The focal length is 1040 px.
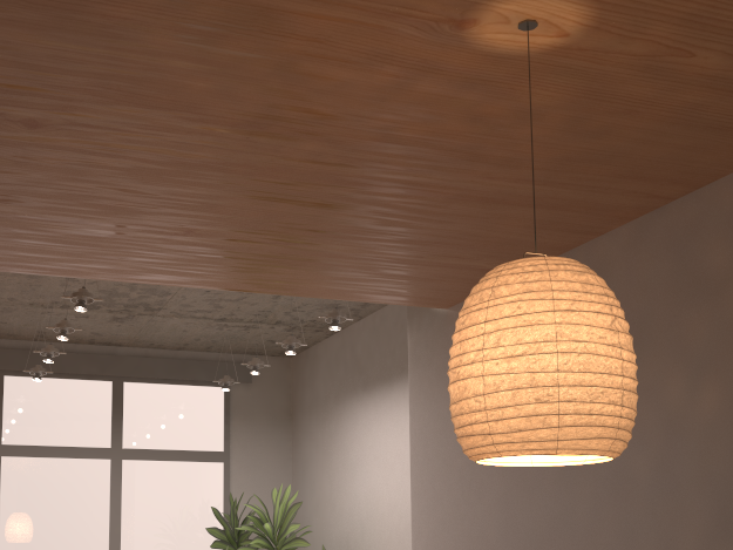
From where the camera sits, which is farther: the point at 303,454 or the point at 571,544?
the point at 303,454

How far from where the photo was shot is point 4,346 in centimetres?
863

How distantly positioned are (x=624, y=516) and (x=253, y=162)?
6.16ft

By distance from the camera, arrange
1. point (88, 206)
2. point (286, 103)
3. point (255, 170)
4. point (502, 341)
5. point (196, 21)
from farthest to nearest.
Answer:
point (88, 206)
point (255, 170)
point (286, 103)
point (196, 21)
point (502, 341)

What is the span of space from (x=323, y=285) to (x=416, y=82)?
2074 millimetres

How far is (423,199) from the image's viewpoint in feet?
12.2

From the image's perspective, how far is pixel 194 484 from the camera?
897cm

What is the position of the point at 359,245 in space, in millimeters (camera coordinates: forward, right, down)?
(4236, -30, -115)

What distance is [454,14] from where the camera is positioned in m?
2.52

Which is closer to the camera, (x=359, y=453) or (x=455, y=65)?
(x=455, y=65)

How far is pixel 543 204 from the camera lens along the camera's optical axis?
3814mm

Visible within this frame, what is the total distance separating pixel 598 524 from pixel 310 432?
5258 mm

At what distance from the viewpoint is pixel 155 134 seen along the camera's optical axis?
3114mm

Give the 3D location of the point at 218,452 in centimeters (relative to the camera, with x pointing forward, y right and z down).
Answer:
(913, -132, 158)

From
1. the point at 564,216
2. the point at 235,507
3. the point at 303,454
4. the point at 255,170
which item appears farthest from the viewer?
the point at 303,454

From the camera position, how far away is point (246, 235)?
4.06m

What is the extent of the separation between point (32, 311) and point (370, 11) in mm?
5874

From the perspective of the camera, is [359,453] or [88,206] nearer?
[88,206]

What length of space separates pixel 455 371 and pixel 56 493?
6992 mm

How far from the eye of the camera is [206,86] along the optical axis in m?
2.82

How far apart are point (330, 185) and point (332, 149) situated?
31 centimetres

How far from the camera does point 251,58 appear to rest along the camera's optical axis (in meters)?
2.68

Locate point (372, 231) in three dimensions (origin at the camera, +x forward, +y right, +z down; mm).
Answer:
(4063, 20, -163)
